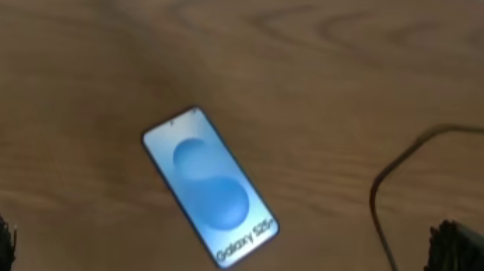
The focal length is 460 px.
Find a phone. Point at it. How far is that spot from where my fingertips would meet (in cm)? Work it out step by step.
Where the fingertips would meet: pixel (214, 244), depth: about 9.5 cm
Phone: pixel (230, 215), depth: about 44.6 cm
Forward = object depth - fingertip depth = 44.6 - 9.5 = 35.1 cm
Right of the fingertips: about 1.2 cm
Down from the fingertips: about 9.6 cm
Straight-line distance = sqrt(forward^2 + right^2 + down^2) = sqrt(35.1^2 + 1.2^2 + 9.6^2) = 36.4 cm
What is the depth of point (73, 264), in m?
0.40
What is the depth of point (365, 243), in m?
0.47
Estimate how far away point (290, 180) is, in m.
0.49
